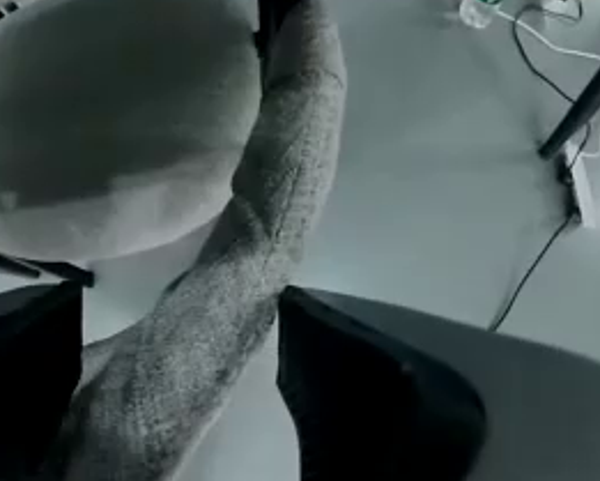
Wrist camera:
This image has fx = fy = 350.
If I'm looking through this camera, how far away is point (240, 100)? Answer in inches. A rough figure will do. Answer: 9
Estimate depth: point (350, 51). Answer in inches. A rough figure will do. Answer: 31
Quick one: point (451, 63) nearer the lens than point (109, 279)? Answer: No.
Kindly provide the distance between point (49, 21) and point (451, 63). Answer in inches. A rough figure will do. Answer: 34
